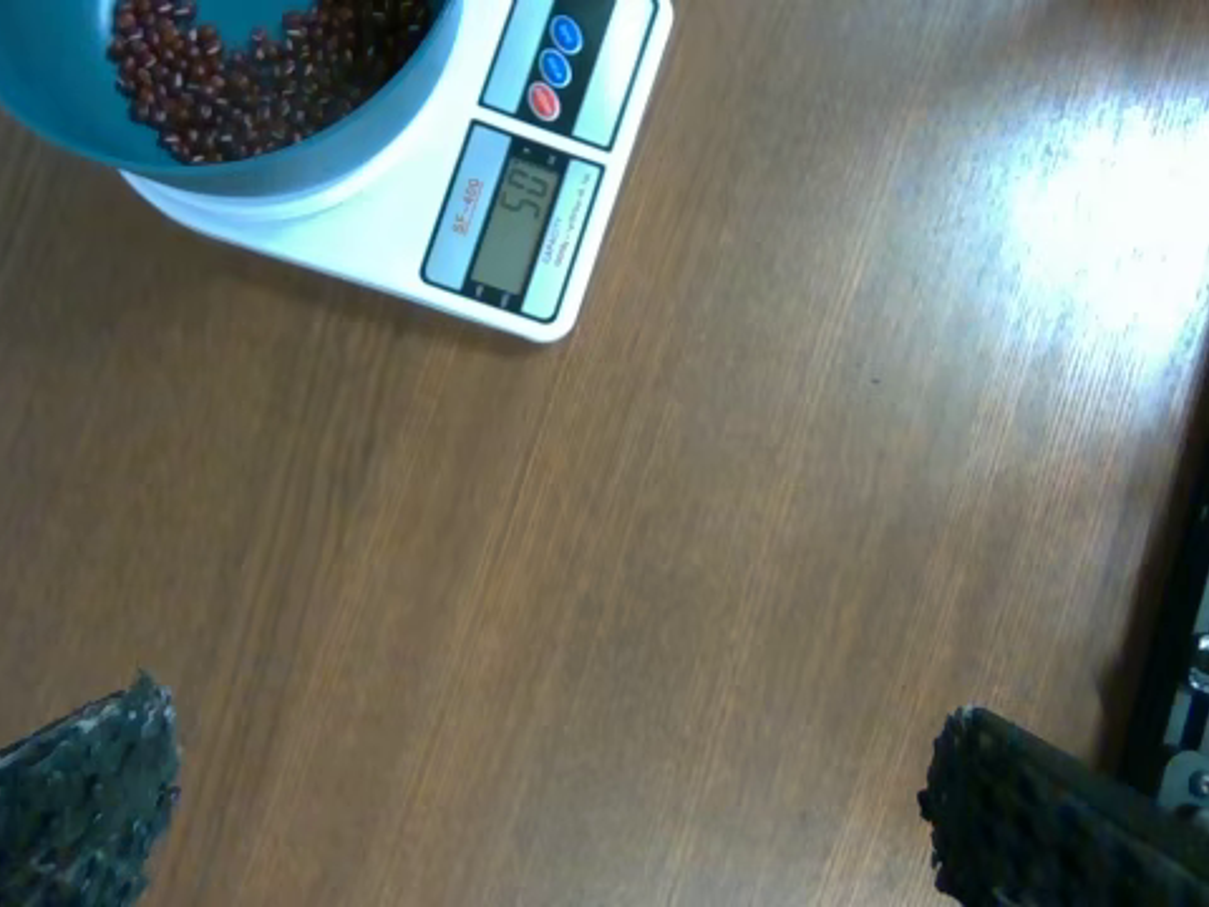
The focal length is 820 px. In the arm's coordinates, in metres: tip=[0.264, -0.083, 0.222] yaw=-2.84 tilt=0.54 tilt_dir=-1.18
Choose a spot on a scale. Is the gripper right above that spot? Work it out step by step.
Scale: pixel (459, 225)
Where the gripper would land: (593, 585)
Offset right in the picture ≈ -0.052 m
Offset up in the picture ≈ 0.141 m
Picture right, in the arm's axes = (cos(yaw), sin(yaw)) = (cos(-2.84), sin(-2.84)) = (-0.955, -0.297)
Picture up, in the arm's axes = (-sin(yaw), cos(yaw)) = (0.297, -0.955)
Move = offset right · picture right + offset up · picture up = -0.052 · (-0.955, -0.297) + 0.141 · (0.297, -0.955) = (0.092, -0.119) m
New position = tip + move = (0.264, -0.083) + (0.092, -0.119) = (0.356, -0.202) m
Length of the move = √(0.092² + (-0.119)²) = 0.150 m
Lined up (within 0.02 m)? 0.150 ≥ 0.02, so no
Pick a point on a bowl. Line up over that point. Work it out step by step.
Bowl: pixel (28, 41)
Where the gripper would land: (593, 585)
Offset right in the picture ≈ -0.189 m
Offset up in the picture ≈ 0.186 m
Picture right, in the arm's axes = (cos(yaw), sin(yaw)) = (cos(-2.84), sin(-2.84)) = (-0.955, -0.297)
Picture up, in the arm's axes = (-sin(yaw), cos(yaw)) = (0.297, -0.955)
Move = offset right · picture right + offset up · picture up = -0.189 · (-0.955, -0.297) + 0.186 · (0.297, -0.955) = (0.236, -0.121) m
New position = tip + move = (0.264, -0.083) + (0.236, -0.121) = (0.500, -0.204) m
Length of the move = √(0.236² + (-0.121)²) = 0.265 m
Already lined up (within 0.02 m)? 0.265 ≥ 0.02, so no
